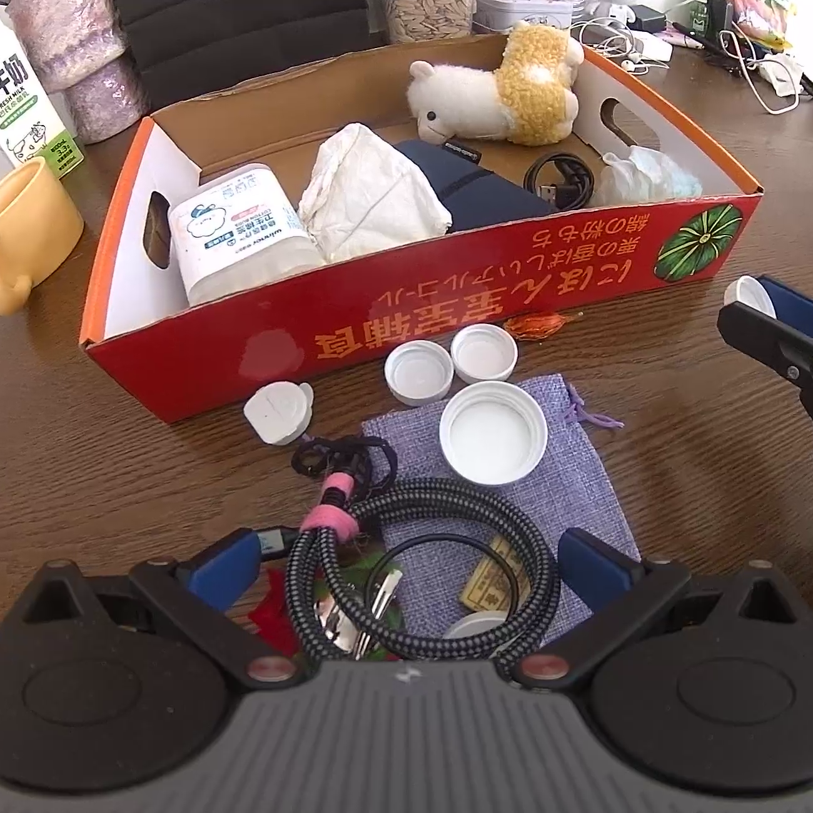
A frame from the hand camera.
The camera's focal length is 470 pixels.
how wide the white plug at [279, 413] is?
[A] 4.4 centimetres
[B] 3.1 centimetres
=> [B] 3.1 centimetres
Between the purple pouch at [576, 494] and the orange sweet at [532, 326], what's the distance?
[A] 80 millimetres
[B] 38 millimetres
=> [A] 80 millimetres
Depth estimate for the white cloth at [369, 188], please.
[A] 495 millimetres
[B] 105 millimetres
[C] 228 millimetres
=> [C] 228 millimetres
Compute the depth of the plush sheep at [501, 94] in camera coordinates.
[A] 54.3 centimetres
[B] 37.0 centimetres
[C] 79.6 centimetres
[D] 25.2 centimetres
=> [D] 25.2 centimetres
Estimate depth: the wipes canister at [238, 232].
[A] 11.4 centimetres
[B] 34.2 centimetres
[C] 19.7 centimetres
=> [C] 19.7 centimetres
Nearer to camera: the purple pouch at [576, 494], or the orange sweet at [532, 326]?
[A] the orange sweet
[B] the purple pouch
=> [B] the purple pouch
